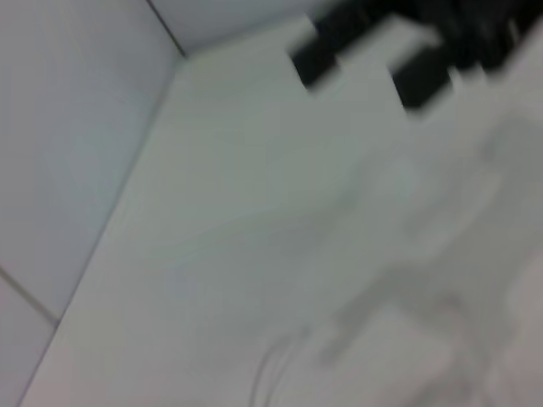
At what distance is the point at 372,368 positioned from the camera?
1.279 ft

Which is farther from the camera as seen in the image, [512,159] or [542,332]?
[512,159]

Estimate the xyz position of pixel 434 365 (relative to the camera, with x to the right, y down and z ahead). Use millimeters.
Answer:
(89, 89, 374)

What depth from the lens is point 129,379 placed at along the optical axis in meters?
0.470

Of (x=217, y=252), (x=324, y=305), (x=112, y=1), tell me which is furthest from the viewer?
(x=112, y=1)

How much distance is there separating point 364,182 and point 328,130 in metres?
0.078

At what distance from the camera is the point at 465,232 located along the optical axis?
0.425m

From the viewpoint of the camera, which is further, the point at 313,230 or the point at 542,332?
the point at 313,230

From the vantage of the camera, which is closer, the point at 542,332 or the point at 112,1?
the point at 542,332

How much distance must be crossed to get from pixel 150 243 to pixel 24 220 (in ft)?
0.340

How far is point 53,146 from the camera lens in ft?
1.859

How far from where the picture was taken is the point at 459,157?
1.547 ft

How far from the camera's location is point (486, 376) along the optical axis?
35.7 cm

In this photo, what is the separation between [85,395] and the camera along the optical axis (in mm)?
477

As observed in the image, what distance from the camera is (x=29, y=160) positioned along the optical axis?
539 mm

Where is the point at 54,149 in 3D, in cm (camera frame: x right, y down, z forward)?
(-18.7, -4.7, 56.6)

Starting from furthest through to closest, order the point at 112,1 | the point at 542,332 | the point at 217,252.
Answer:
the point at 112,1, the point at 217,252, the point at 542,332

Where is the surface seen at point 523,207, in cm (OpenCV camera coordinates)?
(15.3, 0.2, 41.9)

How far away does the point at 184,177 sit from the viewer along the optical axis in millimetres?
608

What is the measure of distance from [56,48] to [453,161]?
1.166ft

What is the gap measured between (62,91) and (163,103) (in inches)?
5.90

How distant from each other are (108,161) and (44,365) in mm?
202

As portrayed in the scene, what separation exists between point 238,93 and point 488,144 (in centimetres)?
27.7
